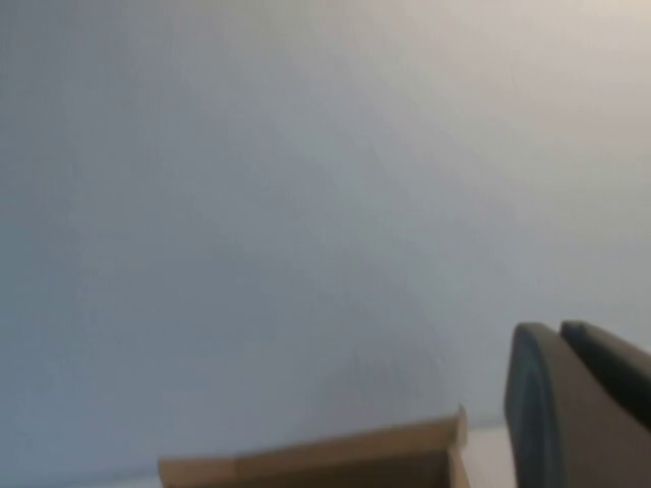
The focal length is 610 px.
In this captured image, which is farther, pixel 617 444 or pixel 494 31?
pixel 494 31

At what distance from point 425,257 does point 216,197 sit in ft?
0.806

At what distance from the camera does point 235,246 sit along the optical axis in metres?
0.693

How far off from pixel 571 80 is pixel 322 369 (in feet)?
1.381

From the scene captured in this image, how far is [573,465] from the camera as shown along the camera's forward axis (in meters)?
0.069

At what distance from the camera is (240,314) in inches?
28.04

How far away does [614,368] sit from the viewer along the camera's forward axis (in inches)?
3.80

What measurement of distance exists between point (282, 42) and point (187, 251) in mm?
251

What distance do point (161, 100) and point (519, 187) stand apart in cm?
40.0

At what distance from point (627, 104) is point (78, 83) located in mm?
582

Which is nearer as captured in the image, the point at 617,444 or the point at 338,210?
the point at 617,444

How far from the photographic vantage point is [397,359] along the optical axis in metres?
0.726

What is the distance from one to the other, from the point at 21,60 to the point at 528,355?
26.85 inches

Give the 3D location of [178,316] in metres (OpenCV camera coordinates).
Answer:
(-0.161, 0.077, 0.713)

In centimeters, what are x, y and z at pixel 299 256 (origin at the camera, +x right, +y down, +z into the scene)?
(-2.0, 0.7, 69.5)

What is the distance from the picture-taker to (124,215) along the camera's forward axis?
686 mm

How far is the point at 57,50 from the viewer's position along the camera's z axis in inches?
25.53

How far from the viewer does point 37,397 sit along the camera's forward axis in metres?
0.738

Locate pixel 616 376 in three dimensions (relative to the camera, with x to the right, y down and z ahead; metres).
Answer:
(0.046, 0.019, 0.095)

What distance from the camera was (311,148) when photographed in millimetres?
667
